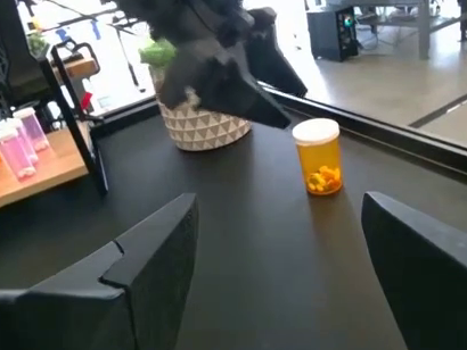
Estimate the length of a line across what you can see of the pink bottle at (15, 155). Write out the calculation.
Actual span: about 6.5 cm
Endpoints: (1, 129), (28, 177)
Span in the image = sqrt((28 - 1)^2 + (177 - 129)^2) = 55 px
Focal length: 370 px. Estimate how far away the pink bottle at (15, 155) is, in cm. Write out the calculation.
Distance from the camera = focal length * actual span / span in the image = 370 * 6.5 / 55 = 43.7 cm
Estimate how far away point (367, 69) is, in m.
3.03
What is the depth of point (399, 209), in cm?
9.0
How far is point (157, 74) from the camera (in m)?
0.49
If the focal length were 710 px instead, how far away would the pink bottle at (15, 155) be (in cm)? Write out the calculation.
Distance from the camera = focal length * actual span / span in the image = 710 * 6.5 / 55 = 83.9 cm
